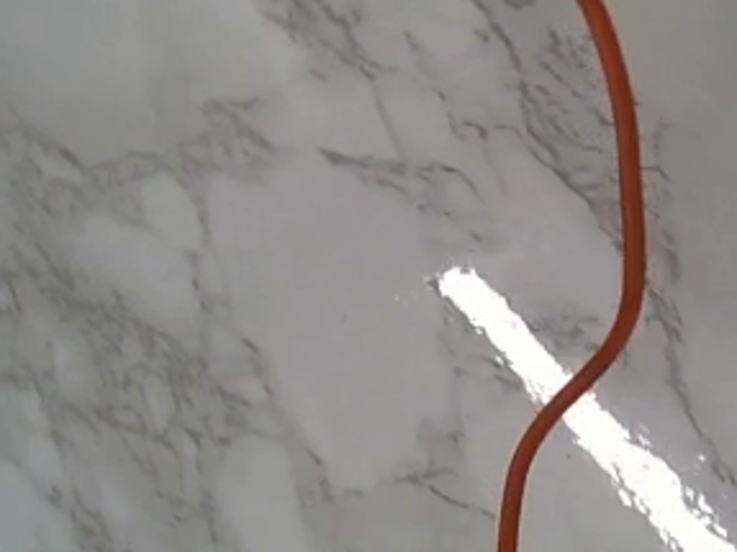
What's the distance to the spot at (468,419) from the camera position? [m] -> 0.150
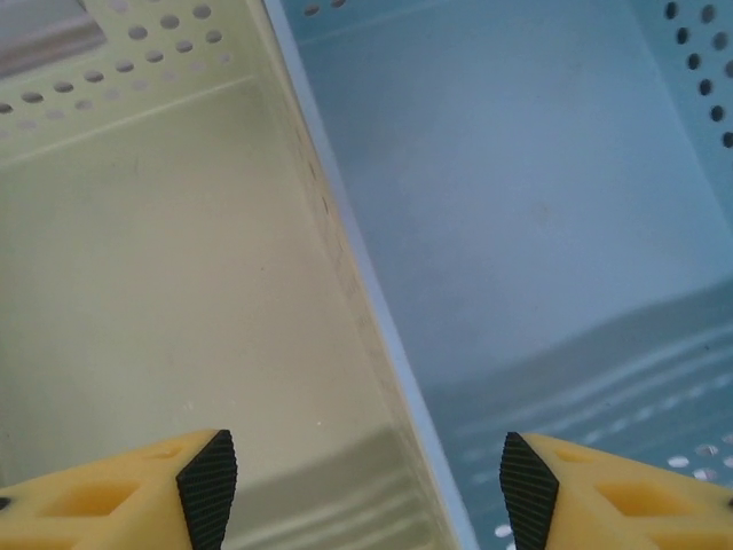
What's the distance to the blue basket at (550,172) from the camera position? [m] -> 0.245
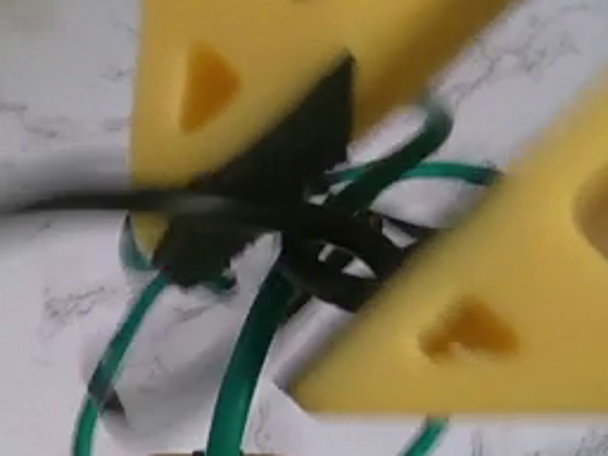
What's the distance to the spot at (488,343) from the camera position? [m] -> 0.063
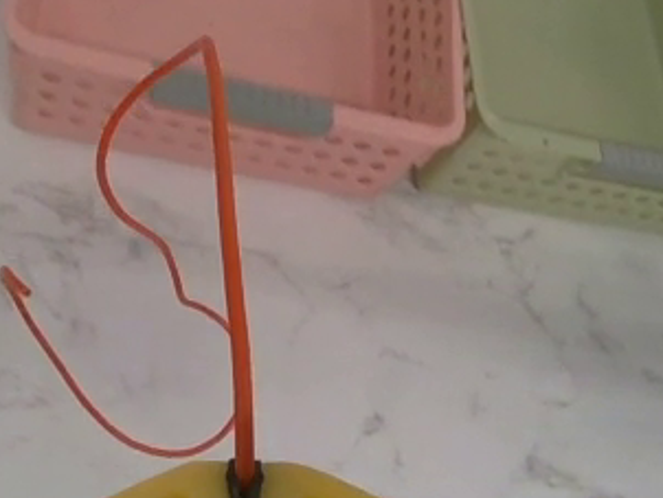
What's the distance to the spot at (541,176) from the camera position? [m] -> 0.454
